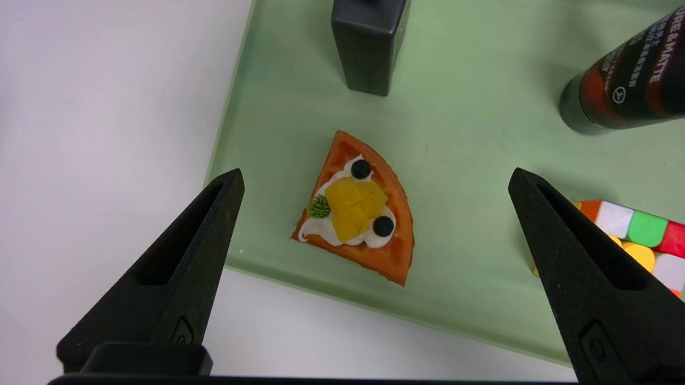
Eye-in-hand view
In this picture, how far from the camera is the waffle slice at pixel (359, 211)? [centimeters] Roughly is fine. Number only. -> 21
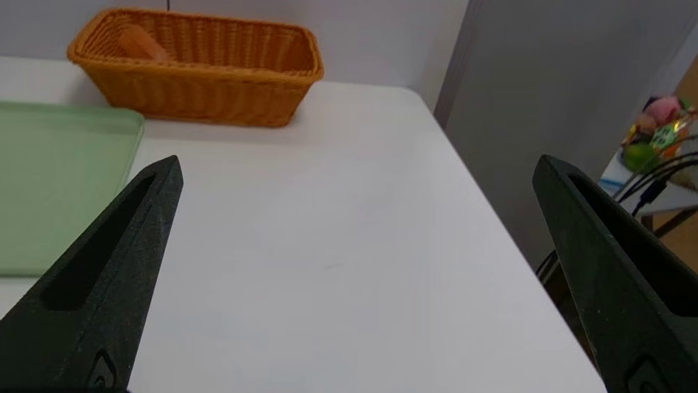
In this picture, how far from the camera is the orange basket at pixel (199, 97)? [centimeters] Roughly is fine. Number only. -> 53
